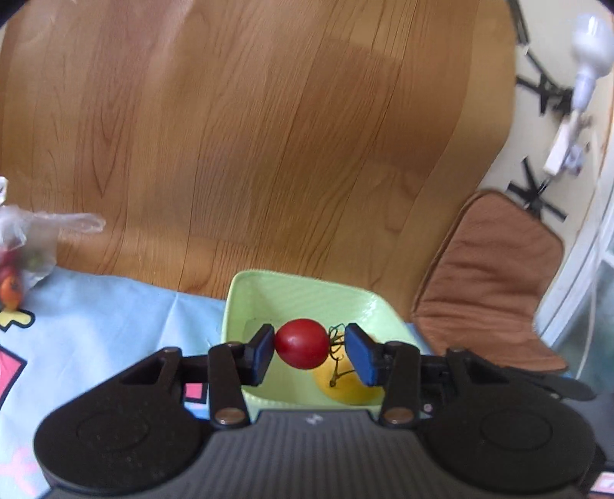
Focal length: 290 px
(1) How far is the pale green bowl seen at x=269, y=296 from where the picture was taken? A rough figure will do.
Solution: 31 centimetres
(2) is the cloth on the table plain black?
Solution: no, it's light blue with colorful prints
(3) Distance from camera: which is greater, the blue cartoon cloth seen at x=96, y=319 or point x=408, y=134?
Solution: point x=408, y=134
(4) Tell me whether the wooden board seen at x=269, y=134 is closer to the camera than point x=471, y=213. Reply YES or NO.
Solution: YES
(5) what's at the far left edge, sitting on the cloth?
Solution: a clear plastic bag with red and orange things in it
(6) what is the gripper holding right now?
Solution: it's holding a round red tomato-like thing with a dark stem between its fingertips.
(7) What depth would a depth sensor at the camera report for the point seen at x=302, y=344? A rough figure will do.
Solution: 14 centimetres
